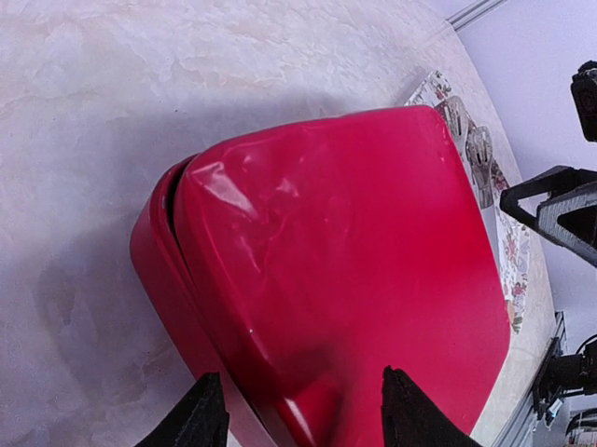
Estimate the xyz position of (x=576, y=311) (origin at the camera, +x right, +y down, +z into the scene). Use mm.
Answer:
(614, 194, 532)

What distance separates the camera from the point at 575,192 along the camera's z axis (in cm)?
16.8

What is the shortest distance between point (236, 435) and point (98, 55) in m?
0.207

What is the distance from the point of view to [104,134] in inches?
5.42

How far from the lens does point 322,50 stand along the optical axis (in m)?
0.258

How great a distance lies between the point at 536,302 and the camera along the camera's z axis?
0.439 metres

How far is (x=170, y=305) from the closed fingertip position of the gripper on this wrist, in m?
0.055

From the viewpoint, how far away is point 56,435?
8.9 cm

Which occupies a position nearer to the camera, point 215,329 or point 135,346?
point 215,329

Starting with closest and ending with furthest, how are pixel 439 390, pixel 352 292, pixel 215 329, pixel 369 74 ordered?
1. pixel 215 329
2. pixel 352 292
3. pixel 439 390
4. pixel 369 74

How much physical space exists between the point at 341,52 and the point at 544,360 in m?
0.559

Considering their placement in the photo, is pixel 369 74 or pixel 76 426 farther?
pixel 369 74

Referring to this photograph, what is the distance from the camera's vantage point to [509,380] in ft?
1.039

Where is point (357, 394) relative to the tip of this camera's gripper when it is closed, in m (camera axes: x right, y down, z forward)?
(0.018, 0.007, 0.006)

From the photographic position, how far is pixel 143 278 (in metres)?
0.126

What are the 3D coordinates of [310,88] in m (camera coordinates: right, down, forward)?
(0.008, -0.103, 0.234)

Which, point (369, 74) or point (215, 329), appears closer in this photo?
point (215, 329)

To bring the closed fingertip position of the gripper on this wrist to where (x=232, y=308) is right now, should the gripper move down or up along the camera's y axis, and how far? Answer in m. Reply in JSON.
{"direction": "up", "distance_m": 0.029}

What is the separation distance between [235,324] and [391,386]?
0.048 m

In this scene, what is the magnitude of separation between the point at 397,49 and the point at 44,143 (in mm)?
384

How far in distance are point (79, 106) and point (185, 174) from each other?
103 mm

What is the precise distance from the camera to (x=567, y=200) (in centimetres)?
16.7

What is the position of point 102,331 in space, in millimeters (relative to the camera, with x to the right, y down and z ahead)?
(-82, 45, 116)

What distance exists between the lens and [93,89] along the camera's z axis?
13.8 cm

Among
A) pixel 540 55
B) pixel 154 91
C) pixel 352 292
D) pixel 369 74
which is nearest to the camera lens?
pixel 352 292

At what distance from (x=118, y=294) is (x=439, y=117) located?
8.26 inches

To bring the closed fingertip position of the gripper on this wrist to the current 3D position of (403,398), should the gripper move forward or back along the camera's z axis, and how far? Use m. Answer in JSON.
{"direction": "back", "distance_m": 0.020}
